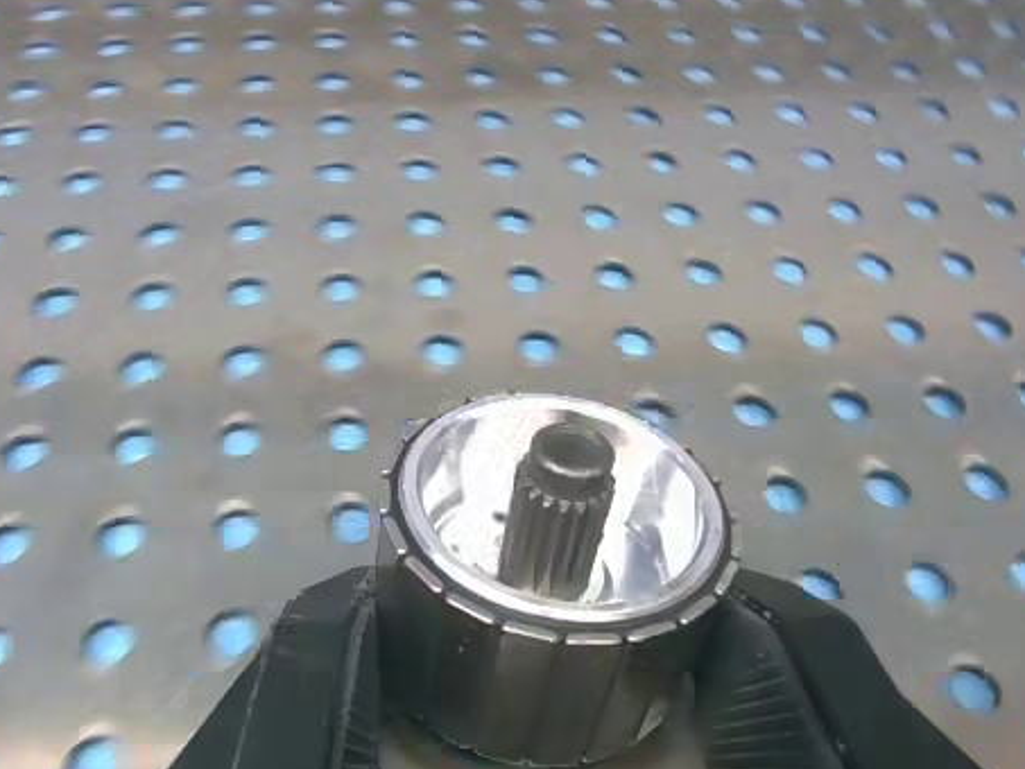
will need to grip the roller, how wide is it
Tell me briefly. 3.4 centimeters, roughly.
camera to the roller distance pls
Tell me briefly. 8.5 centimeters from the camera.
